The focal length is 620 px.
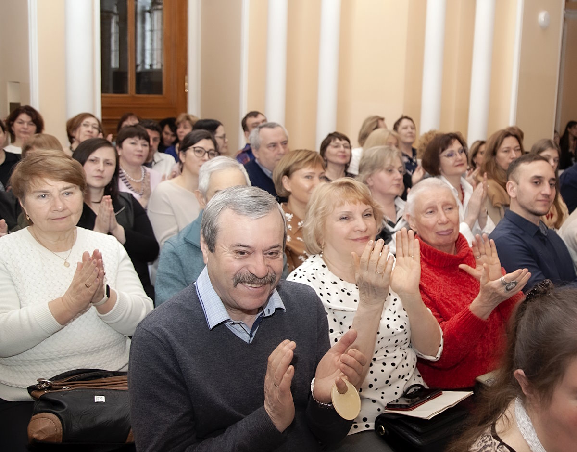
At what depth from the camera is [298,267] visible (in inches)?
97.0

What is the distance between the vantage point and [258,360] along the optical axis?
1.72 meters

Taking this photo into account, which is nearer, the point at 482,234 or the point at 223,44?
the point at 482,234

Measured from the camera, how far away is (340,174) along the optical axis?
5.21m

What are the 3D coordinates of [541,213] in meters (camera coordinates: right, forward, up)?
(1.34, 3.27, 0.06)

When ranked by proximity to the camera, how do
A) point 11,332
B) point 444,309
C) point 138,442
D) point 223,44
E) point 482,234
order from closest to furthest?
point 138,442 < point 11,332 < point 444,309 < point 482,234 < point 223,44

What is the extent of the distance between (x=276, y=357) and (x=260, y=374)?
0.21 meters

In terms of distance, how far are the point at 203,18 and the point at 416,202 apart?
16.9ft

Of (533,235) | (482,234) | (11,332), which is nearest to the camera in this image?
(11,332)

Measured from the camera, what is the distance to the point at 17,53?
5574 mm

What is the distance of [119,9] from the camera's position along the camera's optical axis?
21.6 ft

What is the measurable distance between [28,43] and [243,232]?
4519 millimetres

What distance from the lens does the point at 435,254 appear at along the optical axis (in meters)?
2.72

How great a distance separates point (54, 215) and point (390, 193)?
233 cm

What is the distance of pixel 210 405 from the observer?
166cm

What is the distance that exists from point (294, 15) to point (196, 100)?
59.9 inches

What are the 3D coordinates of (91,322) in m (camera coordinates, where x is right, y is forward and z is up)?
(-0.76, 2.39, -0.37)

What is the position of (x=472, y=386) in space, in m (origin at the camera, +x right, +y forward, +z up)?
(0.76, 2.54, -0.66)

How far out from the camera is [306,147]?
7176mm

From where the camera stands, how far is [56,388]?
204cm

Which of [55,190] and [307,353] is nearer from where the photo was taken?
[307,353]

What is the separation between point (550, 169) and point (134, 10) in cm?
501
